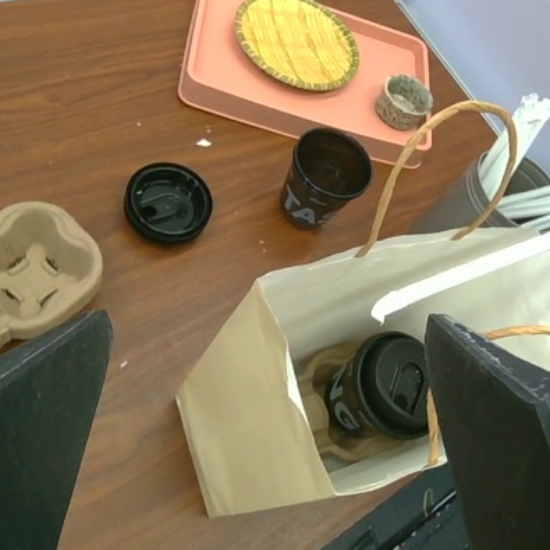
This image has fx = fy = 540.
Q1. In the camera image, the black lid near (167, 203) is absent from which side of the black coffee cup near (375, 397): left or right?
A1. right

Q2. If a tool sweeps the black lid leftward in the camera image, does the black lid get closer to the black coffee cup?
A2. no

